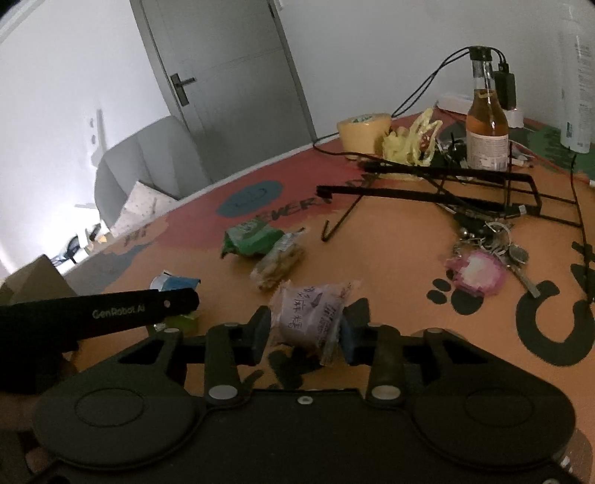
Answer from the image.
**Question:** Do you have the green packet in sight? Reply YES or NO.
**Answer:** YES.

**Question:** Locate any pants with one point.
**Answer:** Not in frame.

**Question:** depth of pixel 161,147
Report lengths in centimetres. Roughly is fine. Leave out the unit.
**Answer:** 90

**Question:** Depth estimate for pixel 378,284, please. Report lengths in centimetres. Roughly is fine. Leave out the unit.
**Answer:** 19

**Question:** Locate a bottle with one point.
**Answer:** 486,122

